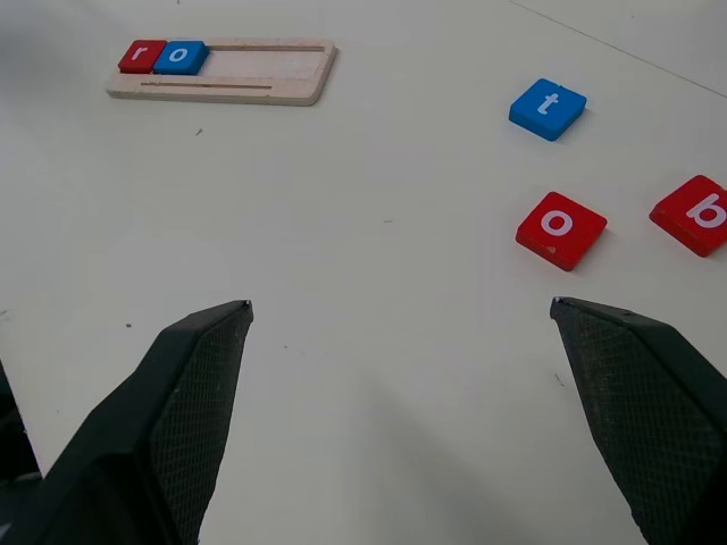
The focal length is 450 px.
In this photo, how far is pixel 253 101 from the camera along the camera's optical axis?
0.303 m

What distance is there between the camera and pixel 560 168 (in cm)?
23.1

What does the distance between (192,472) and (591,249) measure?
0.197 metres

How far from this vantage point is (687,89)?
243mm

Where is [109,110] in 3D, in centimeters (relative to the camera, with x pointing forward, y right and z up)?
(34.0, -18.8, 12.4)

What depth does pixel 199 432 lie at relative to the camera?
71 mm

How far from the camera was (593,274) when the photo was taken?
0.201 m

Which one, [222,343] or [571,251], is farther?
[571,251]

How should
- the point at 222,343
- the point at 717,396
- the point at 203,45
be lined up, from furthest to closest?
the point at 203,45 > the point at 222,343 > the point at 717,396

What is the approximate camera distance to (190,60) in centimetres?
32.2

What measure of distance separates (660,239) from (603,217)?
2.6 cm

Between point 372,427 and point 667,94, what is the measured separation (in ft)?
0.785

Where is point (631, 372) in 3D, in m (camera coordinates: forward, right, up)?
(0.075, 0.046, -0.017)

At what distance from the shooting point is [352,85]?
29.5 cm

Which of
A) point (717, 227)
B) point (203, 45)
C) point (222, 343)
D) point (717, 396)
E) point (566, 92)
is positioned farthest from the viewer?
point (203, 45)

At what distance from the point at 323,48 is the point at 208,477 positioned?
0.991ft

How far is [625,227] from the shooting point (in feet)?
0.684

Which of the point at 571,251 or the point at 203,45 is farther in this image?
the point at 203,45

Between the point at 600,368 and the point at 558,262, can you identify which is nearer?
the point at 600,368

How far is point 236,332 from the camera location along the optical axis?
0.308 ft

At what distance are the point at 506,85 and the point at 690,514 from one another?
25.6 cm

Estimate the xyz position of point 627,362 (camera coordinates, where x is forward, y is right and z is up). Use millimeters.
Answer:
(75, 46, -15)

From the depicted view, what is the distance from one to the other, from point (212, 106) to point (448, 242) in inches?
7.92
